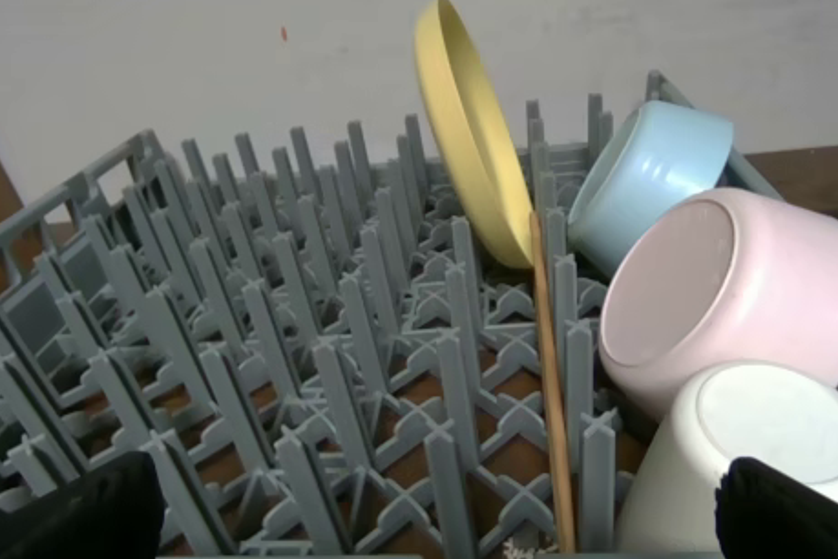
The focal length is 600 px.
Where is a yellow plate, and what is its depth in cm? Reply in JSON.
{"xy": [479, 181], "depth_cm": 31.4}
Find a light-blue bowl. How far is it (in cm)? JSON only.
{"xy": [661, 159], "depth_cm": 31.8}
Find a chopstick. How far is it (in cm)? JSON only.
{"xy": [548, 349], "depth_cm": 29.3}
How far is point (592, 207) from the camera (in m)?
0.340
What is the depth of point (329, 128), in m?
0.594
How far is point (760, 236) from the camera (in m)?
0.225
